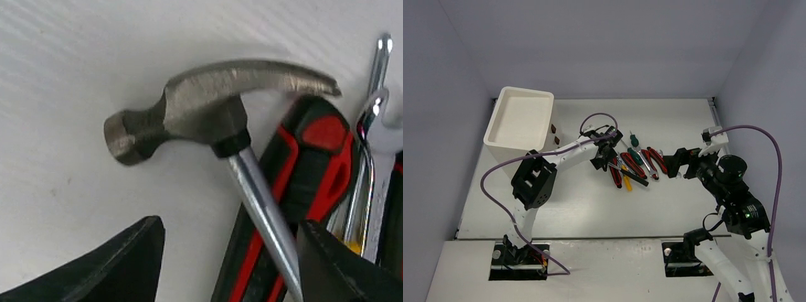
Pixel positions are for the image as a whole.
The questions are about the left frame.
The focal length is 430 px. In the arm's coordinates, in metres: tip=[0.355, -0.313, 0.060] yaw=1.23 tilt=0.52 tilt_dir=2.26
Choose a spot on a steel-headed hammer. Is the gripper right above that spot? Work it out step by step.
Steel-headed hammer: at (211, 107)
Where the gripper would land: (206, 180)
Gap right in the image ~ 0.000 m
Gap up in the image ~ 0.036 m
Image right, in the arm's axes = (cos(yaw), sin(yaw)) = (cos(1.23), sin(1.23)) = (0.334, 0.942)
Image up, in the arm's axes = (-sin(yaw), cos(yaw)) = (-0.942, 0.334)
Move = gap right * image right + gap up * image up = 0.000 * (0.334, 0.942) + 0.036 * (-0.942, 0.334) = (-0.034, 0.012) m
Goal = tip + move = (0.355, -0.313) + (-0.034, 0.012) = (0.321, -0.301) m
Length of the move = sqrt((-0.034)**2 + 0.012**2) = 0.036 m
Lined up (within 0.02 m)? 0.036 >= 0.02, so no
